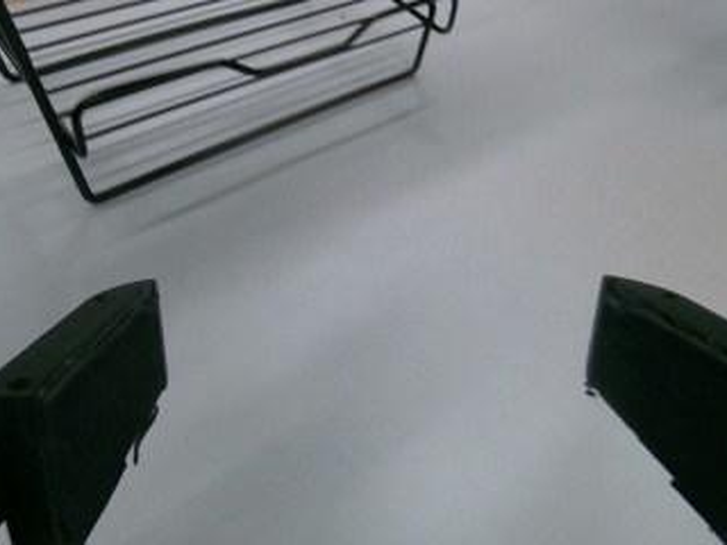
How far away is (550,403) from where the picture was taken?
18.2 cm

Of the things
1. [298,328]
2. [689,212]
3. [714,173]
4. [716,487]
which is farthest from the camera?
[714,173]

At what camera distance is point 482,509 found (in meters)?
0.157

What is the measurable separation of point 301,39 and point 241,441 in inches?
9.72

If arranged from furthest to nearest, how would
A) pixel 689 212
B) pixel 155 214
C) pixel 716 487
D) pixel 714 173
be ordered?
pixel 714 173
pixel 689 212
pixel 155 214
pixel 716 487

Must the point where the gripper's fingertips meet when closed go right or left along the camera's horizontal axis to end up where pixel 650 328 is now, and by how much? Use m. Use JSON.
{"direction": "right", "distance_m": 0.044}

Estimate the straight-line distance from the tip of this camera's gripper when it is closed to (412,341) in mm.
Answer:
80

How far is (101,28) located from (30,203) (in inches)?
5.60

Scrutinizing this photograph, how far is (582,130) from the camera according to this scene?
0.285m

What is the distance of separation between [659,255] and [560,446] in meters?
0.114

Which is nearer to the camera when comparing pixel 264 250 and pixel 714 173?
pixel 264 250

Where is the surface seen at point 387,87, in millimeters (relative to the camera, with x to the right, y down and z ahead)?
(13, -107, 287)

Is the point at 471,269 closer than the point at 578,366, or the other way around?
the point at 578,366

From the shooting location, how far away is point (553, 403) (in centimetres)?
18.3

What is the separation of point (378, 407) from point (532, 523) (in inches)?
2.31

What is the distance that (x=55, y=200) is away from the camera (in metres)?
0.205

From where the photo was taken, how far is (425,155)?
25.5 centimetres

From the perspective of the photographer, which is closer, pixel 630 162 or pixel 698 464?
pixel 698 464

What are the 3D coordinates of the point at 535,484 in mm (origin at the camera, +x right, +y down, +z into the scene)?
(55, 69, 164)

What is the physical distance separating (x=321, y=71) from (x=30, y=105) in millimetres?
156

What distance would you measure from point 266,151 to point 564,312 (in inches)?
6.07

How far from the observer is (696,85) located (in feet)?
1.087

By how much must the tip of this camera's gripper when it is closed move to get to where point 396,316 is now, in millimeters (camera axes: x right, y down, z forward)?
(12, 10, 81)

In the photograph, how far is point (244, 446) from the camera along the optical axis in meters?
0.157

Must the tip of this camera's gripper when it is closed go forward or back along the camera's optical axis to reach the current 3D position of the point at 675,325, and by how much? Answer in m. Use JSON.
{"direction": "back", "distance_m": 0.037}

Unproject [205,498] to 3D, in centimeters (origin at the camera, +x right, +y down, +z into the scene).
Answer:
(-4.8, 6.9, 14.6)

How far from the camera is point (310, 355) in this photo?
180 millimetres
